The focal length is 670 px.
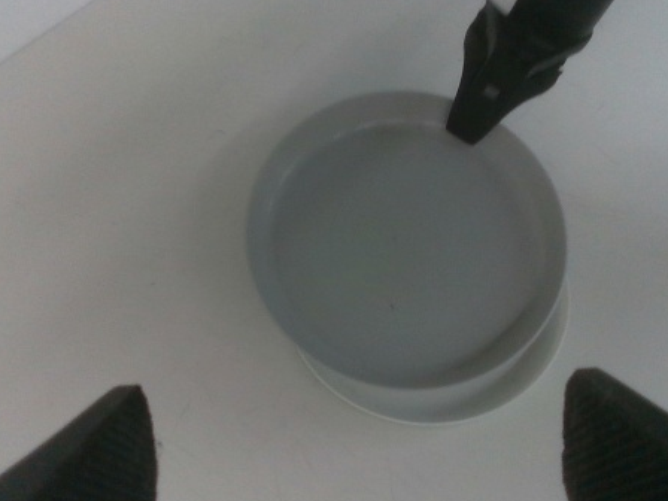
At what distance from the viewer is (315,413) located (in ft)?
1.404

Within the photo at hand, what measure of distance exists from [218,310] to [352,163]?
0.476 feet

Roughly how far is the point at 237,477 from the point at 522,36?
0.980 feet

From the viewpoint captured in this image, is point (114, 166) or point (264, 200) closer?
point (264, 200)

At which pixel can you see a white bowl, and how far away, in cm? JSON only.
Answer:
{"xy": [461, 412], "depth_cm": 41.6}

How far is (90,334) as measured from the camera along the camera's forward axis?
46.8 centimetres

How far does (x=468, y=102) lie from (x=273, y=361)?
20.7 cm

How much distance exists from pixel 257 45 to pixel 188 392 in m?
0.340

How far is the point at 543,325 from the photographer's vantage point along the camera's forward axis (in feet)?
1.387

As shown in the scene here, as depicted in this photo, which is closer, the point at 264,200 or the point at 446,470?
the point at 446,470

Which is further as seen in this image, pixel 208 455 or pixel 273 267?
pixel 273 267

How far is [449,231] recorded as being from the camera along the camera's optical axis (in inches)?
18.70

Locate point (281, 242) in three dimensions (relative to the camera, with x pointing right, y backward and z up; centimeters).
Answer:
(-3.7, -47.8, 0.6)

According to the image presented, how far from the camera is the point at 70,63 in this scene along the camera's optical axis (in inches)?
24.54

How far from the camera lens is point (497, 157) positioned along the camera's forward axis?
1.635 feet

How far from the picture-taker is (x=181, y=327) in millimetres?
466

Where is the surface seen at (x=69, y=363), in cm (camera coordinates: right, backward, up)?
(-17.8, -45.7, -7.6)

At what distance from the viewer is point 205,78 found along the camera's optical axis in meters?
0.607
